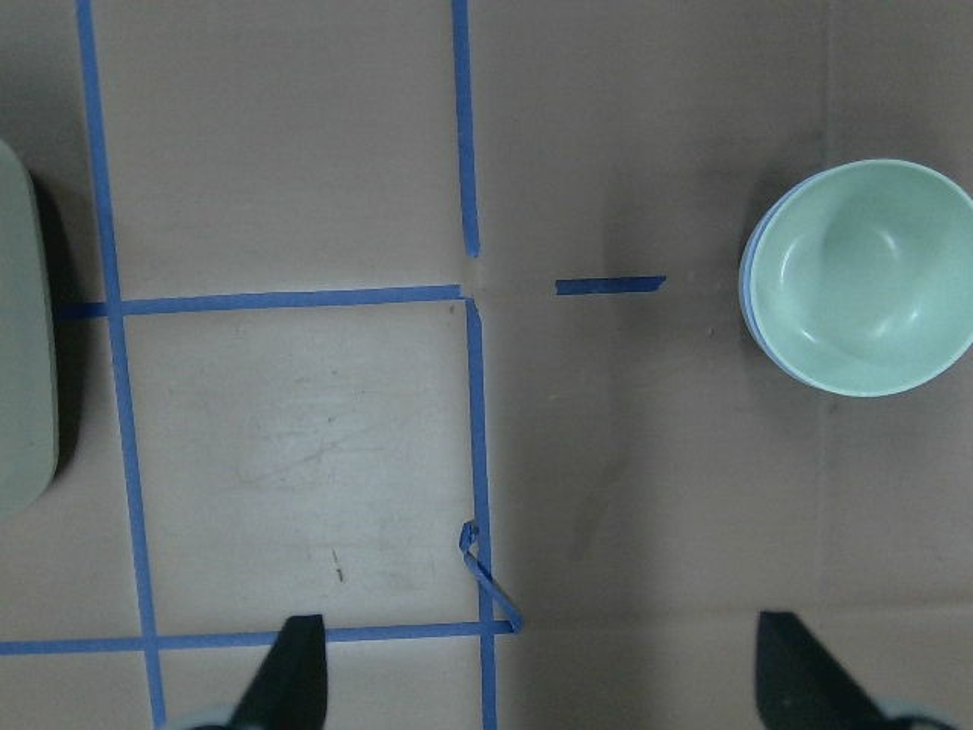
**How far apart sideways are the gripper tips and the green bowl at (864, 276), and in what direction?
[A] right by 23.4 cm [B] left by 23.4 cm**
A

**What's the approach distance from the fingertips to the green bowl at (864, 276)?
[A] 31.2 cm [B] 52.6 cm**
A

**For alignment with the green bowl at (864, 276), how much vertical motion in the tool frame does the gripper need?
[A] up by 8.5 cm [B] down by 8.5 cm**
A

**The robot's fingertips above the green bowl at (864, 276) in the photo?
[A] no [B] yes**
A

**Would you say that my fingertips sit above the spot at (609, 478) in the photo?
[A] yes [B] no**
B

